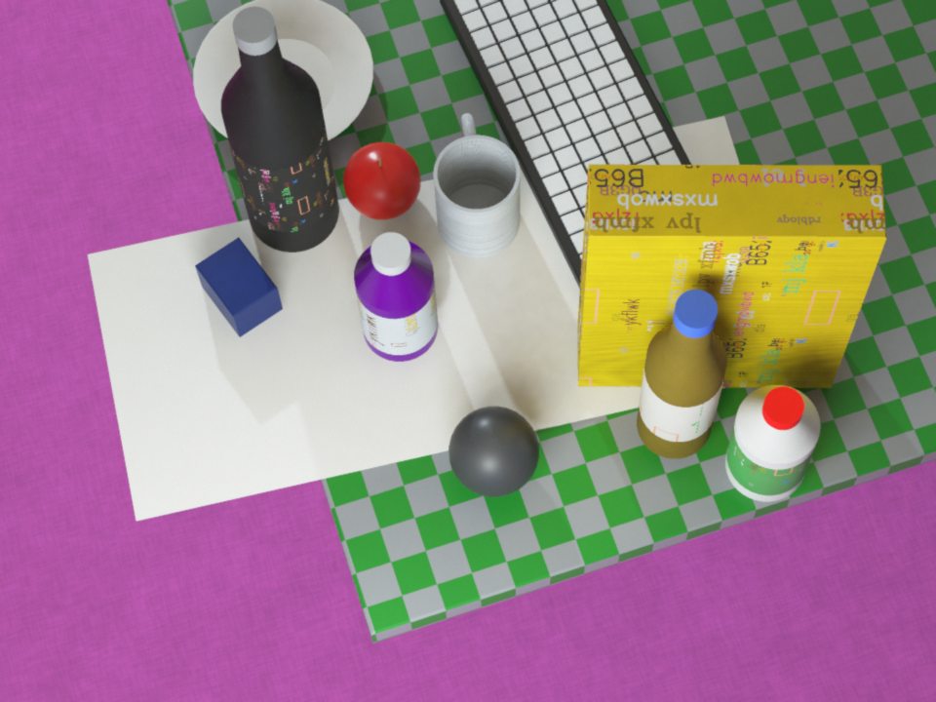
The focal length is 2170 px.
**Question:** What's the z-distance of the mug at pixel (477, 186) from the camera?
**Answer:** 1.82 m

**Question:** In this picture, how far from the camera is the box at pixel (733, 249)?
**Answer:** 1.50 m

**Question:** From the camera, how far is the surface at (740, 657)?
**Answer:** 2.60 m

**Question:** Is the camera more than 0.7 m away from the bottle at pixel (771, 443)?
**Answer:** Yep

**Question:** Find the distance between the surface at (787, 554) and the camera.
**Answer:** 2.65 m

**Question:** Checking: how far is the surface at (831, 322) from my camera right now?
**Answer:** 1.62 m

